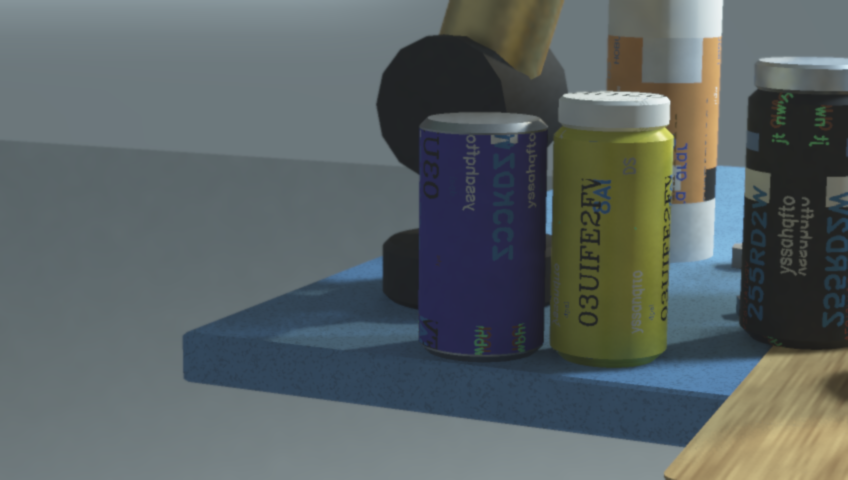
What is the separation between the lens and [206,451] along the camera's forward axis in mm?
2649

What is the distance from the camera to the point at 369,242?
4.507 meters

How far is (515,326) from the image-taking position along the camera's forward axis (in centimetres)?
83.3

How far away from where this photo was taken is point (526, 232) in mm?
828

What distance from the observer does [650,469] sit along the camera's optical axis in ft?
8.431

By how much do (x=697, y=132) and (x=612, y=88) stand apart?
0.212 feet

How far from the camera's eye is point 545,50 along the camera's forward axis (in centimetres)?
95.1

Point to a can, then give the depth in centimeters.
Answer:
(482, 235), 82.0 centimeters

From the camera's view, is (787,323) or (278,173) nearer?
(787,323)

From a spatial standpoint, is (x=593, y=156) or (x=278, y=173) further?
(x=278, y=173)

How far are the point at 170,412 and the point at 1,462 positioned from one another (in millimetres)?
362

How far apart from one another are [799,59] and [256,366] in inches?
13.11

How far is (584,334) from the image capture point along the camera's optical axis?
821 mm

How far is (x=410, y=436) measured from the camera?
2735 mm

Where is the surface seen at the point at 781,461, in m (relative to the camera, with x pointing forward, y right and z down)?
(0.673, 0.147, 0.091)

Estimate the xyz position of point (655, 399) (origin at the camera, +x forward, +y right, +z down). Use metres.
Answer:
(0.791, 0.112, 0.077)

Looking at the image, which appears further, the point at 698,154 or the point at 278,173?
the point at 278,173

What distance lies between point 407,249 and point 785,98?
240mm
